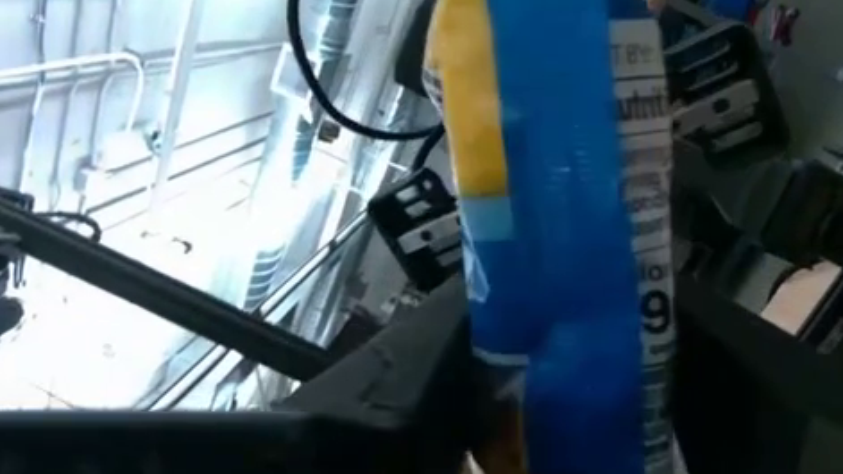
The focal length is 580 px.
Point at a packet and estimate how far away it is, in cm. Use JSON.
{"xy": [546, 56], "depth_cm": 7.5}
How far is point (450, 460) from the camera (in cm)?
7.7
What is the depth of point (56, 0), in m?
2.367
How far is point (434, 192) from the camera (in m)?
0.276
